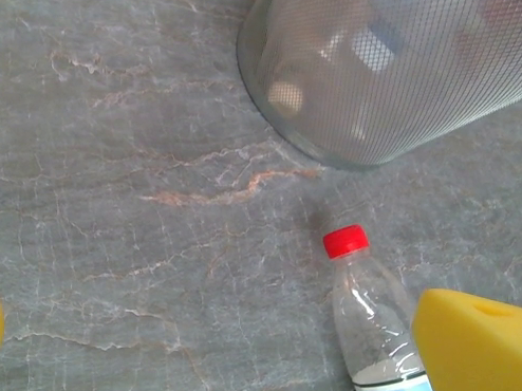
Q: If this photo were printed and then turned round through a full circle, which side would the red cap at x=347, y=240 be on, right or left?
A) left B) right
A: B
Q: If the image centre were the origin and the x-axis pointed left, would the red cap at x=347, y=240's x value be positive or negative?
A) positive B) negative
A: B
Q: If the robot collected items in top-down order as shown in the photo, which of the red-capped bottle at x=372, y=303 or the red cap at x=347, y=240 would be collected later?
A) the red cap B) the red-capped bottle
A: B
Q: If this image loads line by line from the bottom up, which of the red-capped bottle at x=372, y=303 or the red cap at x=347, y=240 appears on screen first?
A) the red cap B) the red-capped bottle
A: B
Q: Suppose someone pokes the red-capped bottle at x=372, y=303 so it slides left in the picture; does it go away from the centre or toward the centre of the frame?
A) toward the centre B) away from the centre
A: A
